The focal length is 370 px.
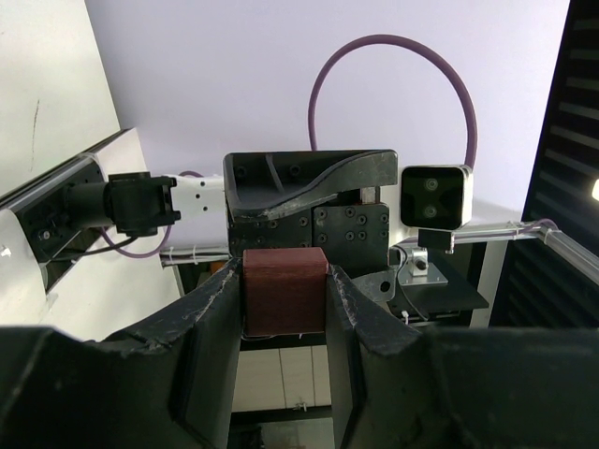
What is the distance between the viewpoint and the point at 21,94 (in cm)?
44.4

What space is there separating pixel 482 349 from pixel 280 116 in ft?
2.472

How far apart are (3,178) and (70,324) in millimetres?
216

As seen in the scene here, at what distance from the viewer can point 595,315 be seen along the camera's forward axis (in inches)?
95.60

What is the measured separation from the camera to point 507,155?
2.626ft

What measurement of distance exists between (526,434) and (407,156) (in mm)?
810

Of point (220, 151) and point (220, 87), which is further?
point (220, 151)

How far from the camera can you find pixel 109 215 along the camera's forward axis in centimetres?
49.6

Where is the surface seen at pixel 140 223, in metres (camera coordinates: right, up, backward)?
(-0.208, 0.006, -0.481)

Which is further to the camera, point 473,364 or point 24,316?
point 24,316

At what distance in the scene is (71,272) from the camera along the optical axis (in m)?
0.519

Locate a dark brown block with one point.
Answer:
(285, 291)

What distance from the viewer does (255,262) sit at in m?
0.127

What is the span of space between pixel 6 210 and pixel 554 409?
0.503 metres

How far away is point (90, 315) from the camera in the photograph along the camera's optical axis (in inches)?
21.88

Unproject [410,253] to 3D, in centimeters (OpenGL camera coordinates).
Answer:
(26.1, -6.1, -86.4)

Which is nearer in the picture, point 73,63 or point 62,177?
point 62,177

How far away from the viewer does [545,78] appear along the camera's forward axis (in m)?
0.729
